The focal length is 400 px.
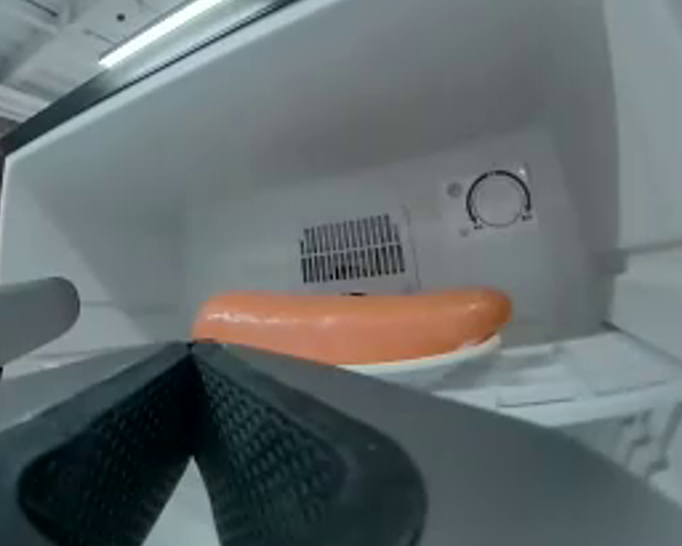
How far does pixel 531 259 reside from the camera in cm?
30.3

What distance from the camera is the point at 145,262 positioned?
34.1 centimetres

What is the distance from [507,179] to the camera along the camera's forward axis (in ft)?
0.987

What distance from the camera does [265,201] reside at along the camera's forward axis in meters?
0.365

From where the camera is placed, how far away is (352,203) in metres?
0.342

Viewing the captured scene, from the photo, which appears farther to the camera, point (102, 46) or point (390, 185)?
point (102, 46)

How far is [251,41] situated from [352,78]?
0.189 ft

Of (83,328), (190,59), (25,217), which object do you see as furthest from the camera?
(83,328)

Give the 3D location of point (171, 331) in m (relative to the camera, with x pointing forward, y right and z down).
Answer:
(0.369, -0.154, 0.061)

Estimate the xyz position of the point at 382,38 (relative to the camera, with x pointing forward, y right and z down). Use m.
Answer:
(0.157, 0.023, -0.096)

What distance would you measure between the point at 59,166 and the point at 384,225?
0.825ft

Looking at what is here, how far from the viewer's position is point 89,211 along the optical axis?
0.281 m

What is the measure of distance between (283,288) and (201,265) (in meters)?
0.091

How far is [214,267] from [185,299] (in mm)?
44

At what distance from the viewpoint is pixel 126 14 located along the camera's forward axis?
1.854 metres

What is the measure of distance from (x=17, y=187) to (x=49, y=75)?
3.080m

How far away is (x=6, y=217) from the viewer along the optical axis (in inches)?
8.53

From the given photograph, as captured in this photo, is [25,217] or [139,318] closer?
[25,217]

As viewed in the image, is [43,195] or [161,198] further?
[161,198]

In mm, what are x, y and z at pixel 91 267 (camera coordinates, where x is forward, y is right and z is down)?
(286, -194, 5)

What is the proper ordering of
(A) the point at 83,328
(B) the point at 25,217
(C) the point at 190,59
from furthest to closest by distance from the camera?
(A) the point at 83,328 > (B) the point at 25,217 > (C) the point at 190,59

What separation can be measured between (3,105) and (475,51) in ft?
9.768

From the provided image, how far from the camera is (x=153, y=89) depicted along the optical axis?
6.47 inches
